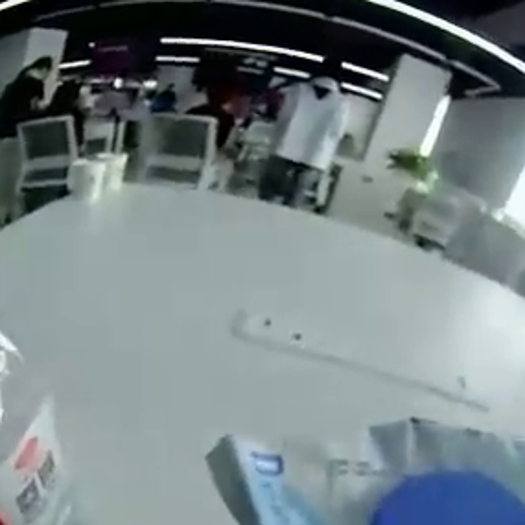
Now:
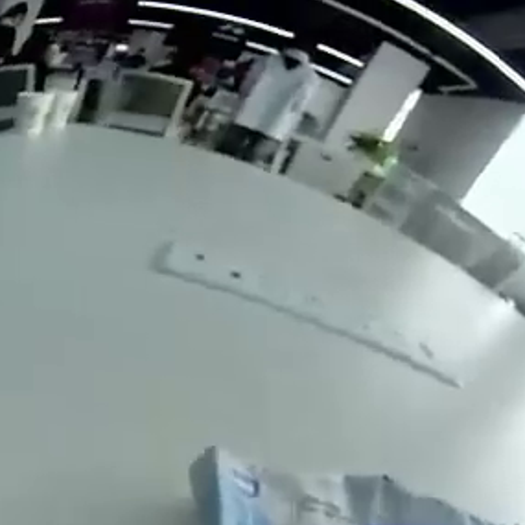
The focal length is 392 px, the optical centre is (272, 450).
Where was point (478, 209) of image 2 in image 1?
[520, 213]
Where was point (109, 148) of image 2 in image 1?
[169, 211]
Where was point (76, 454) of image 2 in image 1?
[200, 486]
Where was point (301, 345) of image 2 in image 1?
[355, 392]
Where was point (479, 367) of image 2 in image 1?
[515, 388]
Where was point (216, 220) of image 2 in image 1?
[277, 281]
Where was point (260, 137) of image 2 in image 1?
[303, 168]
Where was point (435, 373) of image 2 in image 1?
[471, 400]
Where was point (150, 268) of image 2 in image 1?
[227, 333]
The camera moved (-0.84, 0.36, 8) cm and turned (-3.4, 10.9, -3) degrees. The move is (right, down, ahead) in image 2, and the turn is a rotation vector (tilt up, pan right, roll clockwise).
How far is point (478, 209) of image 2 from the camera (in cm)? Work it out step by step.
In image 1: (520, 213)
Lens distortion: too large to triangulate
Depth ≈ 301.7 cm
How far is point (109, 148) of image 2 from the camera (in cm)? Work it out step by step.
In image 1: (169, 211)
Lens distortion: too large to triangulate
Depth ≈ 44.3 cm
